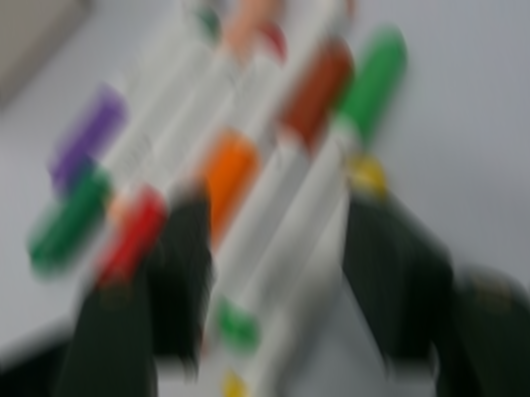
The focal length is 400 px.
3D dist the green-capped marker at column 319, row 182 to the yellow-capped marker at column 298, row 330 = 5.3 centimeters
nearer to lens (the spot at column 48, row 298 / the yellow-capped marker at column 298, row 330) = the yellow-capped marker at column 298, row 330
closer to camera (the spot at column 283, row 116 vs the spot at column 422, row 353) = the spot at column 422, row 353
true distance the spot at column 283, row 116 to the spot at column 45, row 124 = 12.5 centimeters
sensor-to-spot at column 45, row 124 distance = 19.7 centimeters
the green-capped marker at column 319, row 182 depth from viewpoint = 15.1 centimeters
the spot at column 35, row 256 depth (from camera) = 15.9 centimeters
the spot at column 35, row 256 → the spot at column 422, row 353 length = 14.8 centimeters
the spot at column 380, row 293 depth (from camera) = 8.2 centimeters
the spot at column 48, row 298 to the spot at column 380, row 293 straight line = 14.6 centimeters
